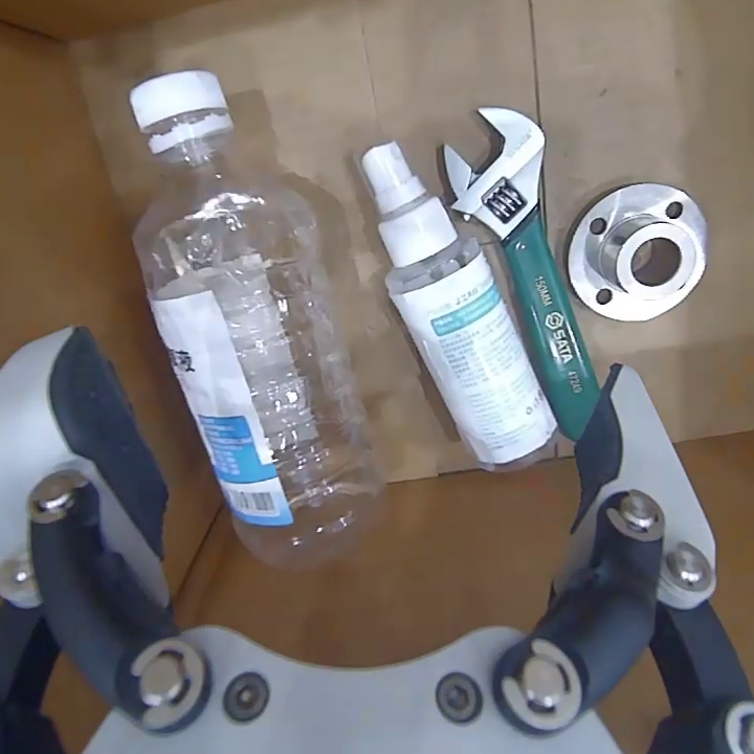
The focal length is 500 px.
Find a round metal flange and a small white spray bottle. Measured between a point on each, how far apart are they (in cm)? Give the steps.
Round metal flange: at (640, 245), depth ≈ 18.7 cm
Small white spray bottle: at (444, 291), depth ≈ 18.1 cm
Offset in the image plane ≈ 7.8 cm
Depth offset = 18.7 − 18.1 = 0.6 cm
Distance = √(offset in the image plane² + depth offset²) = √(7.8² + 0.6²) = 7.8 cm
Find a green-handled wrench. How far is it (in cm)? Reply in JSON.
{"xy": [500, 195], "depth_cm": 19.6}
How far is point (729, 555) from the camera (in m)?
0.18
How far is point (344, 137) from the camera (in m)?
0.20
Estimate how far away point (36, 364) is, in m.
0.10
